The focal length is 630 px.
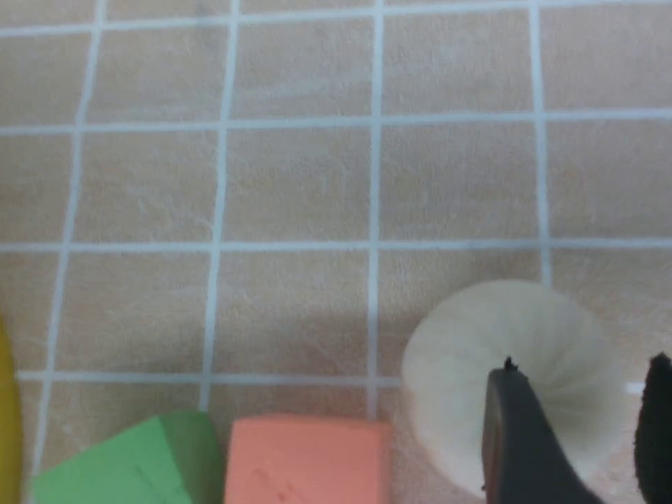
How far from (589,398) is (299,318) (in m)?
0.084

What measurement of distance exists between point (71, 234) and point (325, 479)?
121mm

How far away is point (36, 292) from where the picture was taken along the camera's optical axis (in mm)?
204

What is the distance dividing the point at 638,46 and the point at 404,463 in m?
0.145

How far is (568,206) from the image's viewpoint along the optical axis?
18.9 cm

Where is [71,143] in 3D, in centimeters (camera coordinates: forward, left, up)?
(21.7, 9.0, 3.7)

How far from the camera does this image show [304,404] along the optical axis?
0.184m

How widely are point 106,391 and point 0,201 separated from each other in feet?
0.254

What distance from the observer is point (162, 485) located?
149 mm

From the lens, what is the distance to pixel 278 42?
0.217m

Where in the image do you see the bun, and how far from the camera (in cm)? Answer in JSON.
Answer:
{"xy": [458, 363], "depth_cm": 17.7}

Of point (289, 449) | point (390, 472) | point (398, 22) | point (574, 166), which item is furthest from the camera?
point (398, 22)

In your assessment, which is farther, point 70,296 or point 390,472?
point 70,296

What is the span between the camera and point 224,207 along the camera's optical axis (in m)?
0.203

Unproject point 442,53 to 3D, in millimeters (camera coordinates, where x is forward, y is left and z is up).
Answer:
(208, -35, 64)

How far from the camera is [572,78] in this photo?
0.654 ft

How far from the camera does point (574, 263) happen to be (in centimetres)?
18.4

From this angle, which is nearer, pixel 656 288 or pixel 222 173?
pixel 656 288
